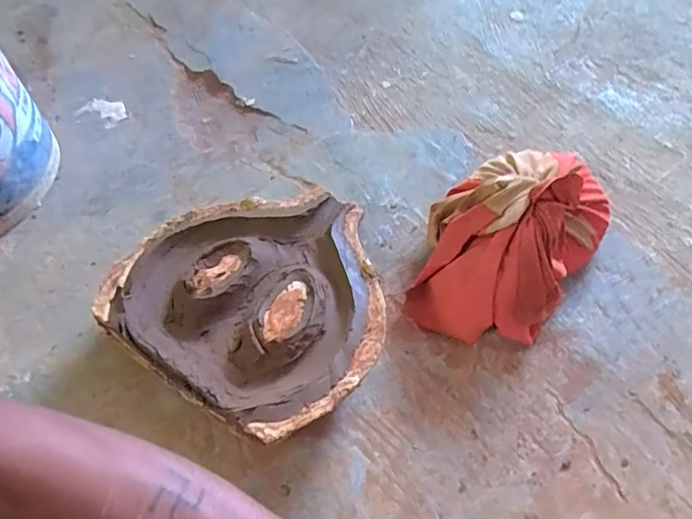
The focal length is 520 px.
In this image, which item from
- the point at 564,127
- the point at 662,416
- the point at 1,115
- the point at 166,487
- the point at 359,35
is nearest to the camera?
the point at 166,487

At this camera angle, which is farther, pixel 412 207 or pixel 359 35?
pixel 359 35

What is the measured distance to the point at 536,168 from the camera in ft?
1.86

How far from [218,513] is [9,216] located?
524 millimetres

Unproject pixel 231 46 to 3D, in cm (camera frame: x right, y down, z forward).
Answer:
(-18.3, -33.8, 82.5)

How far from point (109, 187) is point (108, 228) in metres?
0.07

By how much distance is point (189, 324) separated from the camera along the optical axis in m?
0.52

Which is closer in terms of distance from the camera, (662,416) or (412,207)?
(662,416)

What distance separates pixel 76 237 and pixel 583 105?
2.208 ft

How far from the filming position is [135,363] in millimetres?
531

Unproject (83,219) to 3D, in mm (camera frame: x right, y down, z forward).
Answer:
(-333, -51, 659)

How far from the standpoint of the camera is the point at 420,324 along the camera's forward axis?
1.798 feet

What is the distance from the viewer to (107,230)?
0.64 metres

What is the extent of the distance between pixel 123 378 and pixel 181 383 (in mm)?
80

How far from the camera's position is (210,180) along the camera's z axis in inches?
26.88

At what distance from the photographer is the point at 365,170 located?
652mm

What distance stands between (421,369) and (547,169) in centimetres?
25.1

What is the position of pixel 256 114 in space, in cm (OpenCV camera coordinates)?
(-12.7, -20.6, 73.8)

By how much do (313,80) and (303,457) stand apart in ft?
1.74

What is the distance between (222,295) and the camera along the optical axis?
52.1cm

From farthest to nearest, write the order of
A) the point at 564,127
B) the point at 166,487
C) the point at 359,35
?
the point at 359,35
the point at 564,127
the point at 166,487

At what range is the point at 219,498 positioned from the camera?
312 mm

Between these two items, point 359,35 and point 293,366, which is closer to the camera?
point 293,366
